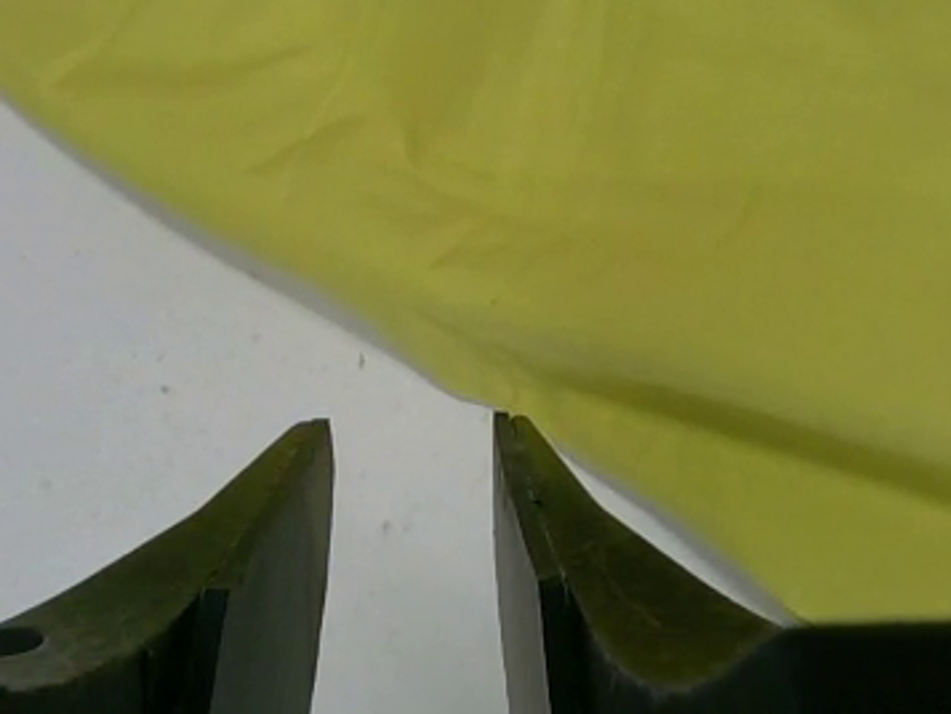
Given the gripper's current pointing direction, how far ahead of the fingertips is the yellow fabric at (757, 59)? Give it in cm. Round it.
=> 14 cm or so.
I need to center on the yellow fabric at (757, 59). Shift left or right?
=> The answer is right.
